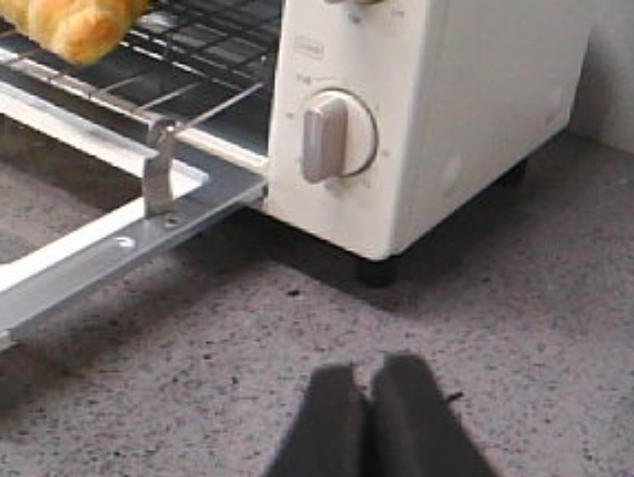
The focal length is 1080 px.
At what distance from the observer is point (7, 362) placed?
0.417 m

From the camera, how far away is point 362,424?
0.098 m

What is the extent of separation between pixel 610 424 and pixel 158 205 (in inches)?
7.88

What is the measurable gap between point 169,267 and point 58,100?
10.6cm

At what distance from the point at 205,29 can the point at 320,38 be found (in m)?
0.226

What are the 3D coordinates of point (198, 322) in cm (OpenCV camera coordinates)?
(-4.8, 3.4, 45.3)

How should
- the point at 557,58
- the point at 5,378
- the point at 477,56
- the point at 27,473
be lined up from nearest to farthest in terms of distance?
the point at 27,473
the point at 5,378
the point at 477,56
the point at 557,58

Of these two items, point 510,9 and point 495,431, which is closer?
point 495,431

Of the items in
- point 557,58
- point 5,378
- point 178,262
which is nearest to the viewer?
point 5,378

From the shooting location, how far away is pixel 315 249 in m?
0.513

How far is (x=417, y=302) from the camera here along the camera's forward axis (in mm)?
483

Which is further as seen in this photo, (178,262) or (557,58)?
(557,58)

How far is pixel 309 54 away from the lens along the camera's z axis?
1.426 feet

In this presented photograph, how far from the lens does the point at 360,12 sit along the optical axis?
0.414 metres

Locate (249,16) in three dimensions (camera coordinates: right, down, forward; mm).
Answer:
(-41, -135, 655)

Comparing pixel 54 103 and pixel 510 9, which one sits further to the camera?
pixel 54 103

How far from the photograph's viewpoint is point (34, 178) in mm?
543

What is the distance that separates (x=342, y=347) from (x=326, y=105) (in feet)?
0.326

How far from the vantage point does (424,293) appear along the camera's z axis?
1.610 ft

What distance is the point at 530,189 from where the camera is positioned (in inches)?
23.53

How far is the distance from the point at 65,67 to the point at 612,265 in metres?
0.291

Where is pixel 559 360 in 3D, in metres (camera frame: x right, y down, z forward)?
(0.102, 0.051, 0.457)

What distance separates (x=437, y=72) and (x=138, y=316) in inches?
6.18
